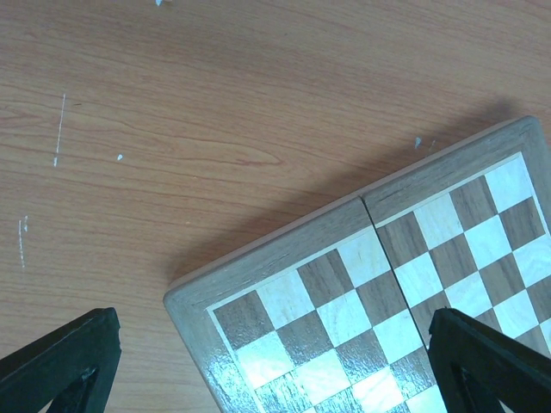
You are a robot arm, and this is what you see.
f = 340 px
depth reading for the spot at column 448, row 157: 22.8 centimetres
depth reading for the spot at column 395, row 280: 22.8 centimetres
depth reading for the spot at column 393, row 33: 24.3 centimetres
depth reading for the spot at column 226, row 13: 22.6 centimetres
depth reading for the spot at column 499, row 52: 25.5 centimetres
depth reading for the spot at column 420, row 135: 25.1 centimetres
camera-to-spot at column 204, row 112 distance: 22.8 centimetres
